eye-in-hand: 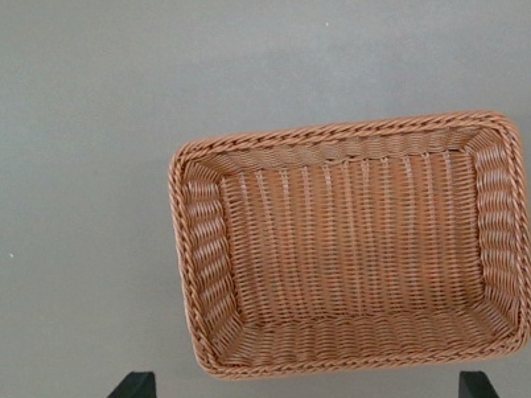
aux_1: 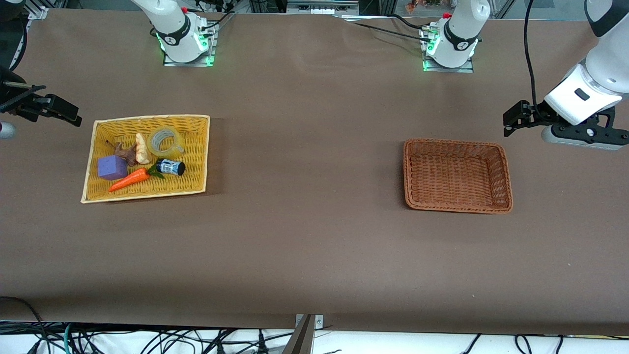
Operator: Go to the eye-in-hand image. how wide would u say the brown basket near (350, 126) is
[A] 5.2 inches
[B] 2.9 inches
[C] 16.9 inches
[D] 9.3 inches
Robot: [D] 9.3 inches
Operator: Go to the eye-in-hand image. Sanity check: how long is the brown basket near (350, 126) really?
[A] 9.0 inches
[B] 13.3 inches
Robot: [B] 13.3 inches
